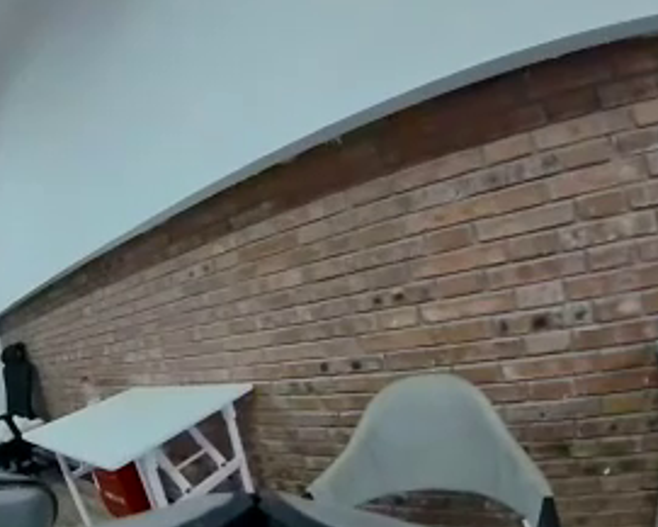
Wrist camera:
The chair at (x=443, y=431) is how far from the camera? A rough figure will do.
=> Approximately 78 cm
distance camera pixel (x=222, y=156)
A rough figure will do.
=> Approximately 104 cm
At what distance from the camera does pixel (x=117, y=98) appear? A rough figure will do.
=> Approximately 122 cm
